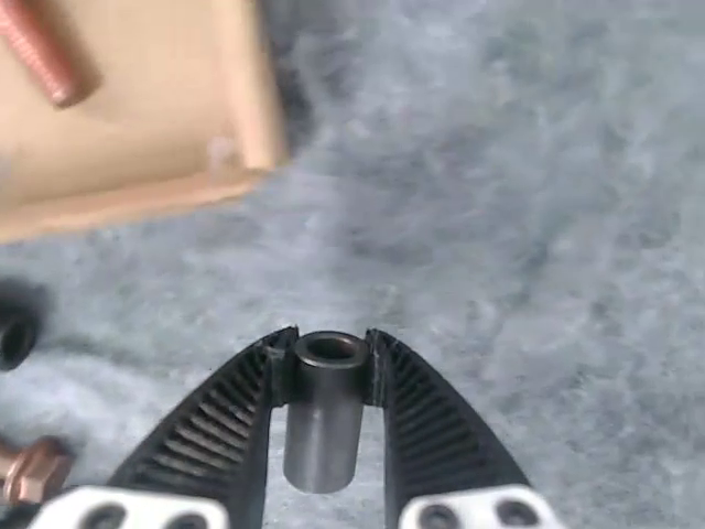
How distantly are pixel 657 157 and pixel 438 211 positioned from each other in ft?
0.197

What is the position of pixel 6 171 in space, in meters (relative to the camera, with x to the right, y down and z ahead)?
(-0.101, -0.027, 0.141)

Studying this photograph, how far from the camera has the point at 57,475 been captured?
152 millimetres

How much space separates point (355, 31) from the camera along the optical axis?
0.132m

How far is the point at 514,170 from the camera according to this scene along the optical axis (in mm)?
137

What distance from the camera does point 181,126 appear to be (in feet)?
0.450

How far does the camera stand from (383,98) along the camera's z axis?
5.30 inches

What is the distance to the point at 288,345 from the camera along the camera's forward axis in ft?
0.382

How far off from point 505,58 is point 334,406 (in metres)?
0.098

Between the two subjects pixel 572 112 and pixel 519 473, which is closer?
pixel 519 473

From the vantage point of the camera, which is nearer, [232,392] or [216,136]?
[232,392]

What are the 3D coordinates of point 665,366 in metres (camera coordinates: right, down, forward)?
(0.090, 0.030, 0.148)

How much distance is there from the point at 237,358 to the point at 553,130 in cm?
10.1

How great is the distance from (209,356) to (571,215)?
0.114 metres

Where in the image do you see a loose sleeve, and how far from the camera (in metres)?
[13, 332], 0.141 metres

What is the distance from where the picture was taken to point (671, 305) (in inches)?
5.67

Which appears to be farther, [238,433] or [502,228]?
[502,228]

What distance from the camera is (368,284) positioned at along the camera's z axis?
14.6 centimetres
